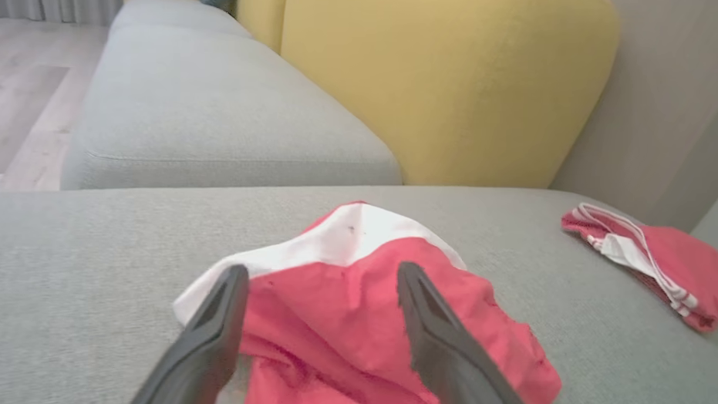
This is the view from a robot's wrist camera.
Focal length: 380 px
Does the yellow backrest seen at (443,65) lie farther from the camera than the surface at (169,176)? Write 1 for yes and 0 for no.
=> 1
